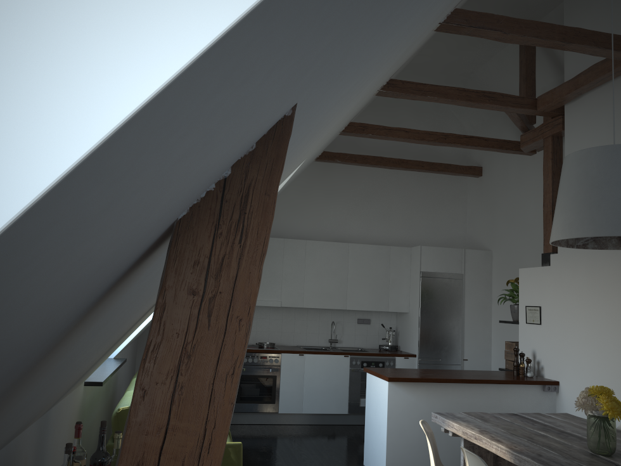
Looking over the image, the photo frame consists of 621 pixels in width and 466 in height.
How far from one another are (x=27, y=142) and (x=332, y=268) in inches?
288

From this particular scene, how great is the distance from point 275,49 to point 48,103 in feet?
0.74

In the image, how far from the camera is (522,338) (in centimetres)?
587

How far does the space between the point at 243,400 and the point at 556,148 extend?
4571 mm

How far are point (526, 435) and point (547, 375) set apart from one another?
84.6 inches

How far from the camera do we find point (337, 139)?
27.3 feet

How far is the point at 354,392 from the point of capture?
283 inches

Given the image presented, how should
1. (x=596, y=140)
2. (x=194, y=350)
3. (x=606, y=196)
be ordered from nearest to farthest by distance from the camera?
(x=194, y=350), (x=606, y=196), (x=596, y=140)

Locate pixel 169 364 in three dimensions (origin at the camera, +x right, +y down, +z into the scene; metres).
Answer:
(-0.21, 0.20, 0.84)

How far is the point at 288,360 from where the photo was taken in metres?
7.07

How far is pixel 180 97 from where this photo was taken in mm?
378

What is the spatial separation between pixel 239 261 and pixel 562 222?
9.06 feet

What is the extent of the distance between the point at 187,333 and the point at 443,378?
14.9 ft

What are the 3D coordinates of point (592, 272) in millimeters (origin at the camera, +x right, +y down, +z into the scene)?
(2463, 348, 4919)

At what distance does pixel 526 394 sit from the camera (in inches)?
206

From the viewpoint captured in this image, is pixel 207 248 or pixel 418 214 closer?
pixel 207 248

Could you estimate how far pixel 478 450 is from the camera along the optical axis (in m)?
3.92

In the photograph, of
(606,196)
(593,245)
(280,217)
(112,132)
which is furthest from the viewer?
(280,217)

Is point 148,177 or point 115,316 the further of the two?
point 115,316

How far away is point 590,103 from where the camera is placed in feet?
16.8

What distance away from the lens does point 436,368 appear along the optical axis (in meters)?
7.43

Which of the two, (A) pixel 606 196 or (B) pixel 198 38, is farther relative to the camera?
(A) pixel 606 196

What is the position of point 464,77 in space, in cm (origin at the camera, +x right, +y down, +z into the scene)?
(216, -218, 791)
